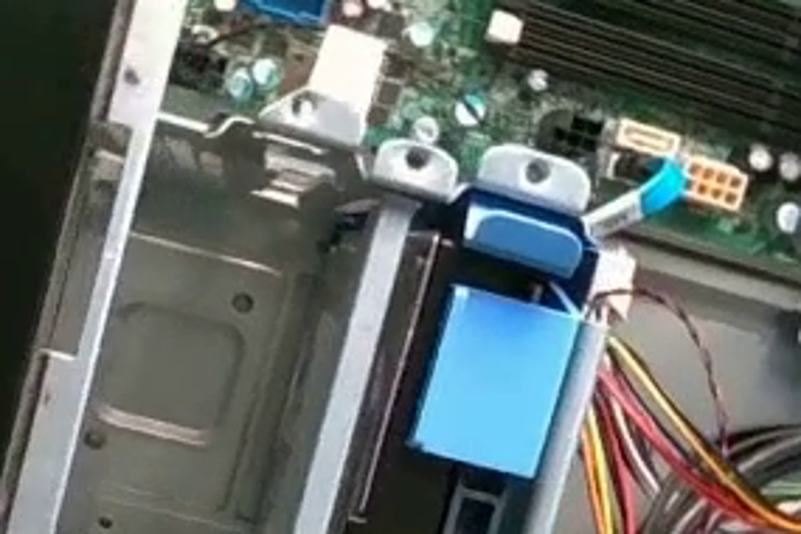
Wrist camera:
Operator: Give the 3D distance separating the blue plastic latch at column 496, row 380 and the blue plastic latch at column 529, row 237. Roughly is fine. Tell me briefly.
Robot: approx 0.02 m
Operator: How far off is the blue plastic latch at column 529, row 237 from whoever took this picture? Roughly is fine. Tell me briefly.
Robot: Somewhere near 0.16 m.
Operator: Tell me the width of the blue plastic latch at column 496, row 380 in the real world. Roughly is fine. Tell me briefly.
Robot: My estimate is 0.02 m.
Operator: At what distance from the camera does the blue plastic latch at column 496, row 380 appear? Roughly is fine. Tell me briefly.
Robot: Around 0.17 m.
